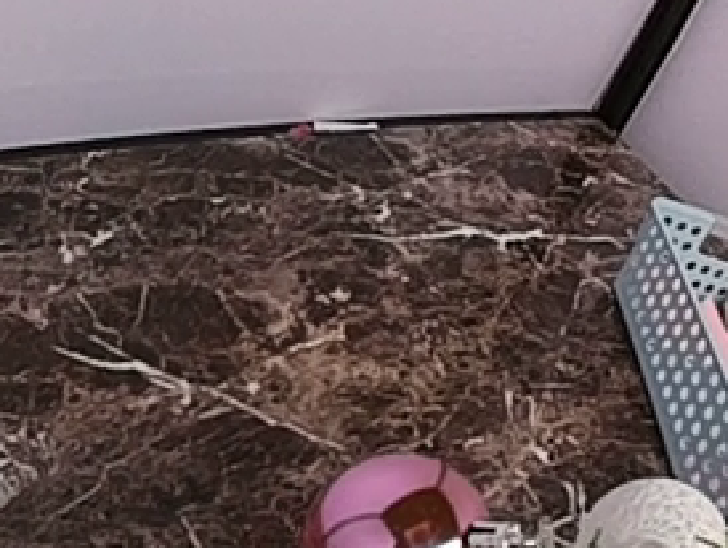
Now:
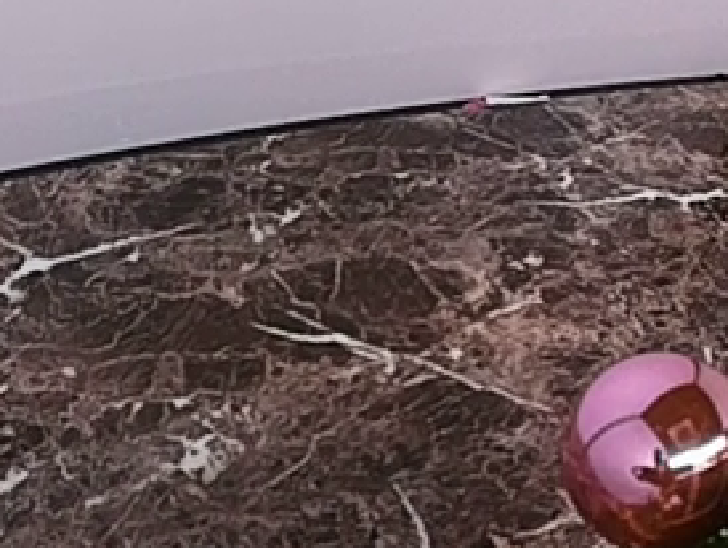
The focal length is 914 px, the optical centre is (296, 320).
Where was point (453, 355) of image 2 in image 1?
[250, 388]
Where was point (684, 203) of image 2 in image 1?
[500, 242]
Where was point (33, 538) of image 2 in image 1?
out of view
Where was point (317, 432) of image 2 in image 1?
[109, 461]
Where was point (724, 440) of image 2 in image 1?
[459, 543]
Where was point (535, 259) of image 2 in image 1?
[342, 293]
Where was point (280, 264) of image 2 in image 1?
[87, 287]
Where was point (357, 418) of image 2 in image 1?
[149, 449]
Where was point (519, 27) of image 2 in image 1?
[352, 56]
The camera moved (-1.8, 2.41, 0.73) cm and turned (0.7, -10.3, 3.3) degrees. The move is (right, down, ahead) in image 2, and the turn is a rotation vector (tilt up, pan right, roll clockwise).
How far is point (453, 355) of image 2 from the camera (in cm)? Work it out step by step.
In image 1: (250, 388)
Lens distortion: small
Without the rotation = (250, 388) rotated by (-0.7, 10.3, -3.3) degrees = (419, 398)
Disparity in y = 398 - 355 = 43 px
Pixels from centre = 398 - 320 = 78 px
Depth = (focal length × move down - pixels from centre × move ahead) / disparity = (914 × 2.41 - 78 × 0.73) / 43 = (2202.74 - 56.94) / 43 = 2145.8 / 43 = 49.9 cm
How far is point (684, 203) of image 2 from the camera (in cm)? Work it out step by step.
In image 1: (500, 242)
Lens distortion: too large to triangulate
Depth ≈ 65.0 cm
